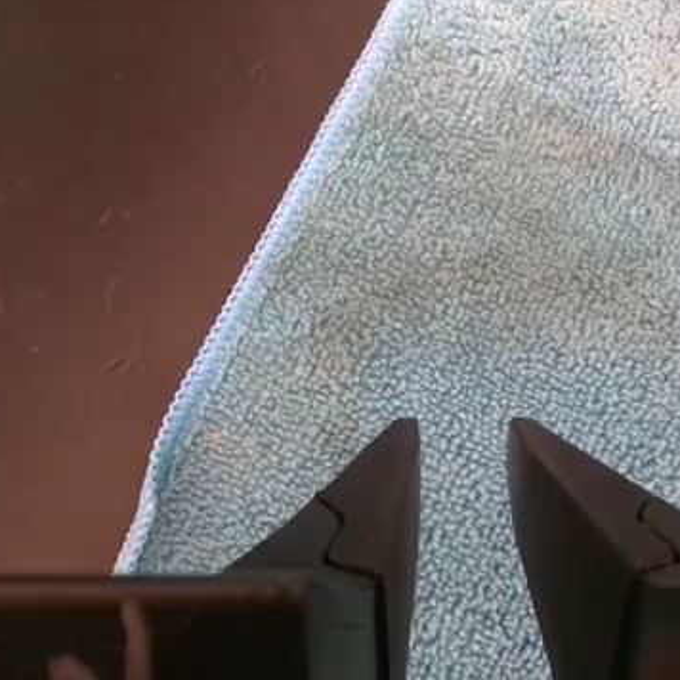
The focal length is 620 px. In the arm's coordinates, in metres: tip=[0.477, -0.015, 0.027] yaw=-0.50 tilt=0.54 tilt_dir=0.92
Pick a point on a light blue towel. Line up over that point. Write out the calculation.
Light blue towel: at (640, 232)
Where the gripper would land: (447, 450)
Gap right in the image ≈ 0.046 m
Gap up in the image ≈ 0.050 m
Image right, in the arm's axes = (cos(yaw), sin(yaw)) = (cos(-0.50), sin(-0.50)) = (0.878, -0.479)
Image up, in the arm's axes = (-sin(yaw), cos(yaw)) = (0.479, 0.878)
Move = gap right · image right + gap up · image up = 0.046 · (0.878, -0.479) + 0.050 · (0.479, 0.878) = (0.064, 0.022) m
Goal = tip + move = (0.477, -0.015) + (0.064, 0.022) = (0.541, 0.007) m
Distance to move = √(0.064² + 0.022²) = 0.068 m
Lined up before the move (within 0.02 m)? 0.068 ≥ 0.02, so no
